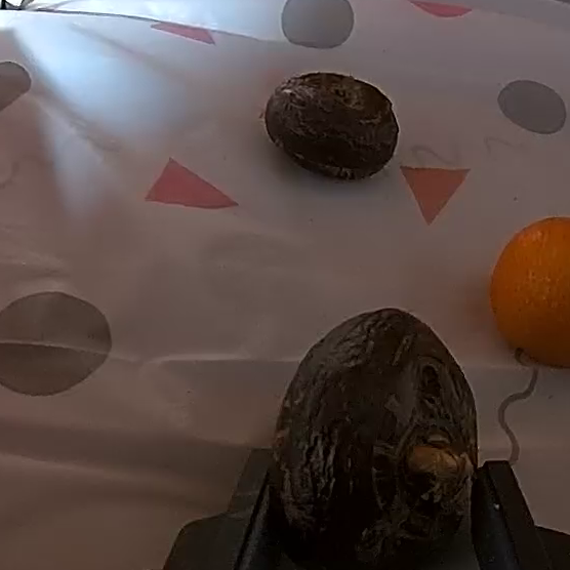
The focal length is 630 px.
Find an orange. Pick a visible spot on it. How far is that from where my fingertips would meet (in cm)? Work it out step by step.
Where the fingertips would meet: at (375, 471), depth ≈ 13.1 cm
Orange: at (567, 293), depth ≈ 14.7 cm
Forward = object depth - fingertip depth = 14.7 - 13.1 = 1.6 cm
Right of the fingertips ≈ 4.6 cm
Down from the fingertips ≈ -3.8 cm
Straight-line distance = √(forward² + right² + down²) = √(1.6² + 4.6² + (-3.8)²) = 6.2 cm
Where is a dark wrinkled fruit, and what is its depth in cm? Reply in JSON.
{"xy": [379, 428], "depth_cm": 10.0}
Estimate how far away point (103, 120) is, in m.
0.185
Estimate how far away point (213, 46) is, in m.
0.224
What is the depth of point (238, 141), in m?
0.193
